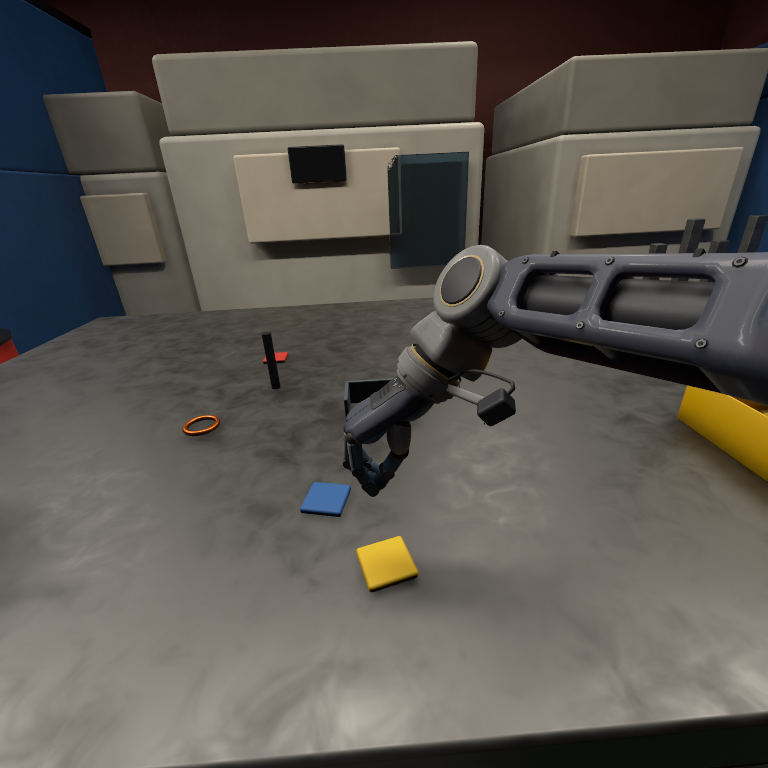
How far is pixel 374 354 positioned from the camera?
1.086 metres

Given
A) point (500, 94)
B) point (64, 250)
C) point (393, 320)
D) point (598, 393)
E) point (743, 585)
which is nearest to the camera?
point (743, 585)

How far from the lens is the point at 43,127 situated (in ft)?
9.728

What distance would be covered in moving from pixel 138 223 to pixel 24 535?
348.5 centimetres

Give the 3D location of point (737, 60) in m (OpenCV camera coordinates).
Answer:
(2.637, -2.413, 2.945)

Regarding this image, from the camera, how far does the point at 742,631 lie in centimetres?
38.3

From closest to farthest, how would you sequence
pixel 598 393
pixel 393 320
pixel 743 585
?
pixel 743 585 → pixel 598 393 → pixel 393 320

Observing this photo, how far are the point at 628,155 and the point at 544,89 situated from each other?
94.3 centimetres

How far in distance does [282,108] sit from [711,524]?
3433 mm

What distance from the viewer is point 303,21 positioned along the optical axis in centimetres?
451.2

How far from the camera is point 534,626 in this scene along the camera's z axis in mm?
396

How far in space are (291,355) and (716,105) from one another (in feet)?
13.208

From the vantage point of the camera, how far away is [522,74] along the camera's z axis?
15.869 ft

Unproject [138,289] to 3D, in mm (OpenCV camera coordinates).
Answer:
(-2220, -855, 3570)

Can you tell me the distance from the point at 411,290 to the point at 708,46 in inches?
203.77

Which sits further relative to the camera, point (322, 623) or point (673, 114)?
point (673, 114)

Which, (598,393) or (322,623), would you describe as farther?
(598,393)

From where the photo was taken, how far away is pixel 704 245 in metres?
3.475

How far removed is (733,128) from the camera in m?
3.109

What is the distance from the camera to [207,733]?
329 mm

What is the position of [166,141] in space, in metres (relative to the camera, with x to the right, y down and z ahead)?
(-1.570, -1.750, 2.850)

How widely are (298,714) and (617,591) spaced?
0.342 m
